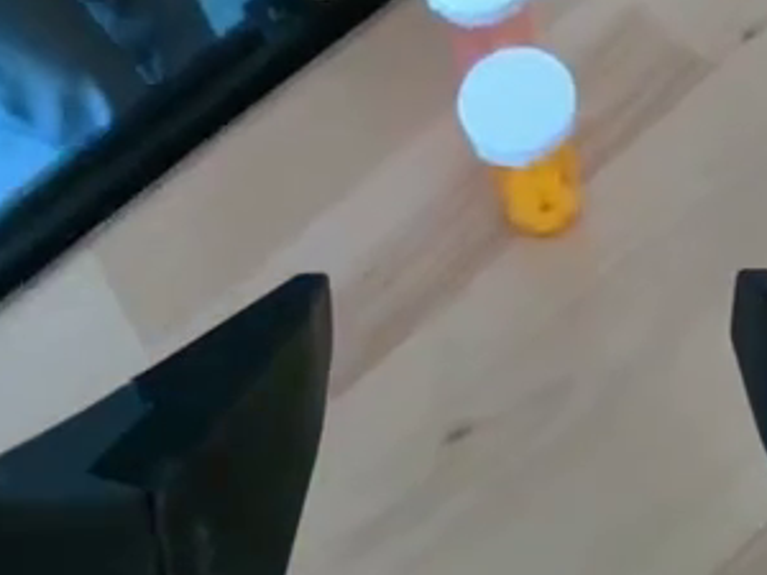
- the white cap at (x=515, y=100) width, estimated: 27 mm
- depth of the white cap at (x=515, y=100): 186 mm
